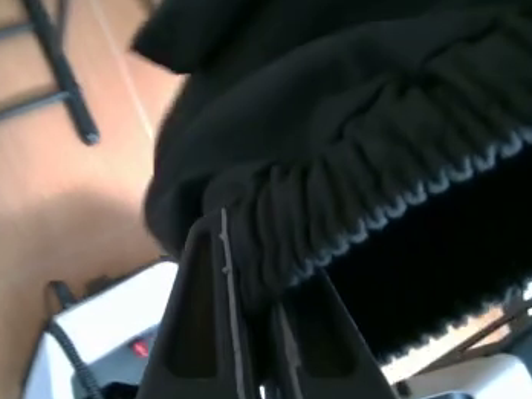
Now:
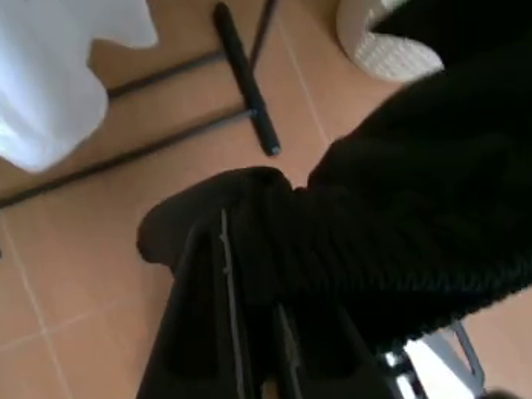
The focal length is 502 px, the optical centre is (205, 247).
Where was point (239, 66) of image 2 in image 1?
[46, 39]
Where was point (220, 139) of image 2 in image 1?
[29, 127]
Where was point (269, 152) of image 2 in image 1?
[87, 141]
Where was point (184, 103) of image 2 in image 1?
out of view
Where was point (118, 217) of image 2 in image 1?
out of view
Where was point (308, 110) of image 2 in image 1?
[126, 93]
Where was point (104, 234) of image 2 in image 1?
out of view
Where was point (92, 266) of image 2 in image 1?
out of view
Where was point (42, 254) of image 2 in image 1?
out of view
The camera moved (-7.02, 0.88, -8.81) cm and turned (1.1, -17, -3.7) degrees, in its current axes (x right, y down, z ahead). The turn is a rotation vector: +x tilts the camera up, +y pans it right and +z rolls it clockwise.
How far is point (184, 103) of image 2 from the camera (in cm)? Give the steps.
In image 1: out of view, so can't triangulate
Depth by eye ≈ 124.0 cm
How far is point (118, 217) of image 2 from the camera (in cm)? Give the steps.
In image 1: out of view, so can't triangulate
Depth by eye ≈ 122.4 cm
